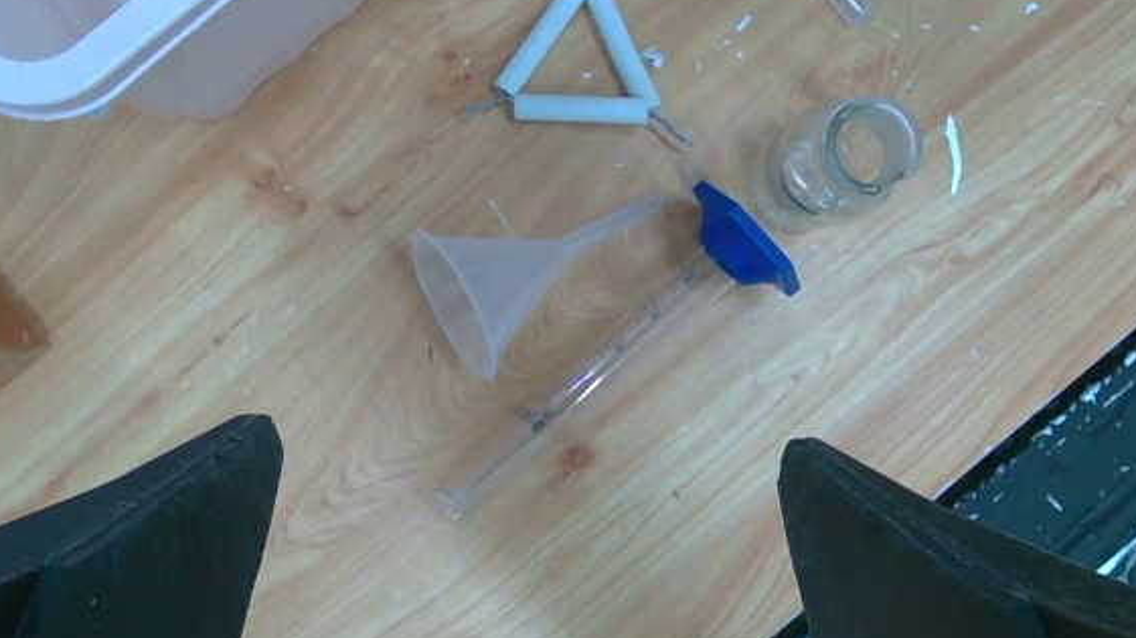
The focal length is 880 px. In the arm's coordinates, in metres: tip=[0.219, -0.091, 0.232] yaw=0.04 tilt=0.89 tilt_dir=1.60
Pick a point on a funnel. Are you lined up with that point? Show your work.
Funnel: at (487, 282)
Where the gripper would land if it went straight down: (525, 386)
Error right in the image ~ -0.015 m
Error up in the image ~ 0.041 m
Image right, in the arm's axes = (cos(yaw), sin(yaw)) = (cos(0.04), sin(0.04)) = (0.999, 0.040)
Image up, in the arm's axes = (-sin(yaw), cos(yaw)) = (-0.040, 0.999)
Move = error right * image right + error up * image up = -0.015 * (0.999, 0.040) + 0.041 * (-0.040, 0.999) = (-0.017, 0.040) m
New position = tip + move = (0.219, -0.091) + (-0.017, 0.040) = (0.202, -0.051) m
Distance to move = sqrt((-0.017)**2 + 0.040**2) = 0.043 m
Lined up (within 0.02 m)? 0.043 >= 0.02, so no
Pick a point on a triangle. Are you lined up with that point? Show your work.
Triangle: at (580, 57)
Where the gripper would land if it went straight down: (525, 386)
Error right in the image ~ 0.021 m
Error up in the image ~ 0.138 m
Image right, in the arm's axes = (cos(yaw), sin(yaw)) = (cos(0.04), sin(0.04)) = (0.999, 0.040)
Image up, in the arm's axes = (-sin(yaw), cos(yaw)) = (-0.040, 0.999)
Move = error right * image right + error up * image up = 0.021 * (0.999, 0.040) + 0.138 * (-0.040, 0.999) = (0.015, 0.139) m
New position = tip + move = (0.219, -0.091) + (0.015, 0.139) = (0.234, 0.048) m
Distance to move = sqrt(0.015**2 + 0.139**2) = 0.140 m
Lined up (within 0.02 m)? 0.140 >= 0.02, so no
